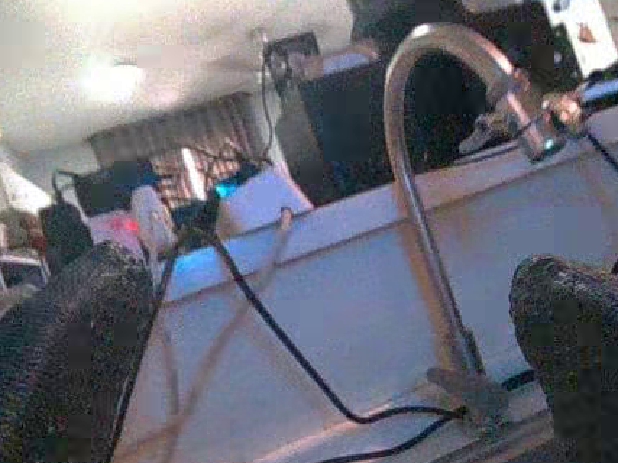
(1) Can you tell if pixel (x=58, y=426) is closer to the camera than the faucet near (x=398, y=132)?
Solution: Yes.
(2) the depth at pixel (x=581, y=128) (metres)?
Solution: That's 0.338 m.
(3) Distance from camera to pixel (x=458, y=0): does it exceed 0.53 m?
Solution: Yes.
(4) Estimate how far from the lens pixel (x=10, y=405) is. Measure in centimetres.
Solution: About 6.1 cm.
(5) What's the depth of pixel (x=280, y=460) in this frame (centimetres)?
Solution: 51.2 cm from the camera.
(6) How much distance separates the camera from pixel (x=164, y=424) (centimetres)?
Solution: Looks like 48.9 cm.
